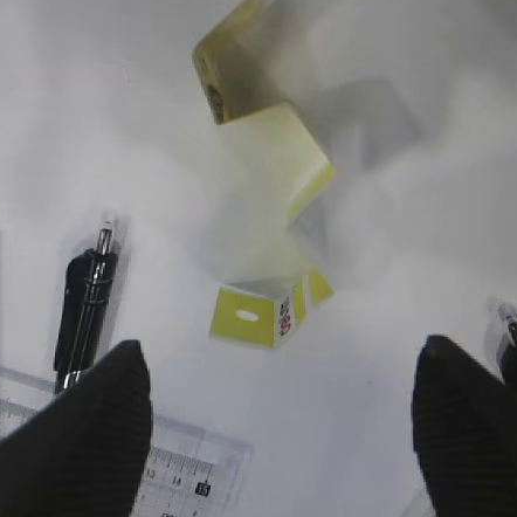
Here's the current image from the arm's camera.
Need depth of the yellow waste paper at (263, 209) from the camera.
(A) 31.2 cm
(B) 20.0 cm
(B)
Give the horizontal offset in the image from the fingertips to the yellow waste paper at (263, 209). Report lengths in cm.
Left: 0.3 cm.
